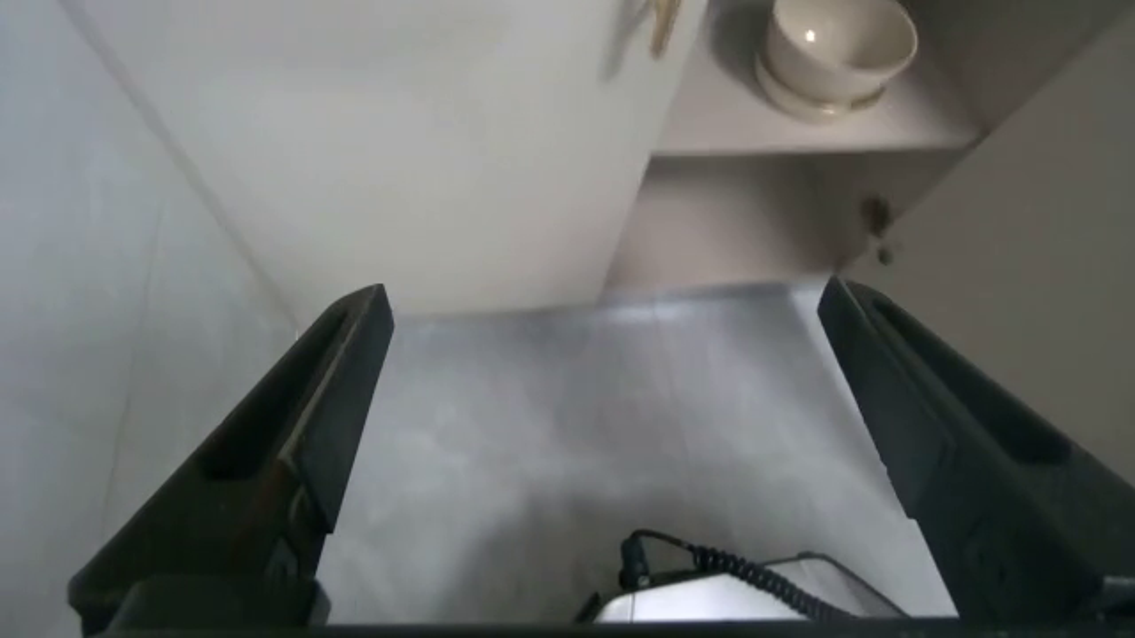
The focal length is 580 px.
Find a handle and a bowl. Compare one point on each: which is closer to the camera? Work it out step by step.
Handle: pixel (664, 29), depth ≈ 39.1 cm
Bowl: pixel (841, 45), depth ≈ 62.7 cm
Comparison: 39.1 < 62.7
Closer to the camera: handle
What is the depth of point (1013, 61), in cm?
57.7
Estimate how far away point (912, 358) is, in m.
0.101
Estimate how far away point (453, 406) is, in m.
0.823
